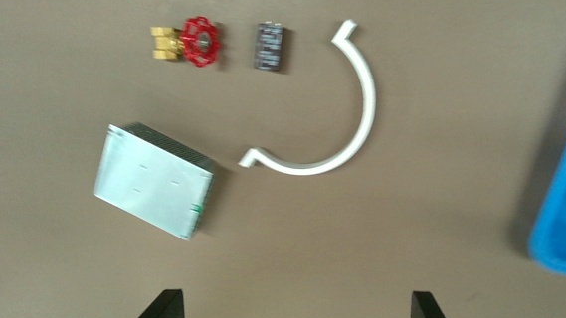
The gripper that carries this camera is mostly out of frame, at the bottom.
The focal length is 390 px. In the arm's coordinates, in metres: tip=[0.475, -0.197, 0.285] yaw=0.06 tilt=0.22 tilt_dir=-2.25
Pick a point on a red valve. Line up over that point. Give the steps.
Red valve: at (197, 42)
Where the gripper would land: (350, 157)
Error right in the picture ≈ -0.154 m
Error up in the picture ≈ 0.128 m
Picture right, in the arm's axes = (cos(yaw), sin(yaw)) = (cos(0.06), sin(0.06)) = (0.998, 0.060)
Picture up, in the arm's axes = (-sin(yaw), cos(yaw)) = (-0.060, 0.998)
Move = error right × picture right + error up × picture up = -0.154 × (0.998, 0.060) + 0.128 × (-0.060, 0.998) = (-0.161, 0.119) m
Target = tip + move = (0.475, -0.197) + (-0.161, 0.119) = (0.314, -0.078) m
Distance to move = √((-0.161)² + 0.119²) = 0.200 m
Already lined up (within 0.02 m)? 0.200 ≥ 0.02, so no
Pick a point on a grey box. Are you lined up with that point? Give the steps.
Grey box: at (154, 180)
Where the gripper would land: (350, 157)
Error right in the picture ≈ -0.226 m
Error up in the picture ≈ -0.024 m
Picture right, in the arm's axes = (cos(yaw), sin(yaw)) = (cos(0.06), sin(0.06)) = (0.998, 0.060)
Picture up, in the arm's axes = (-sin(yaw), cos(yaw)) = (-0.060, 0.998)
Move = error right × picture right + error up × picture up = -0.226 × (0.998, 0.060) + (-0.024) × (-0.060, 0.998) = (-0.224, -0.038) m
Target = tip + move = (0.475, -0.197) + (-0.224, -0.038) = (0.251, -0.235) m
Distance to move = √((-0.224)² + (-0.038)²) = 0.227 m
Lined up (within 0.02 m)? 0.227 ≥ 0.02, so no
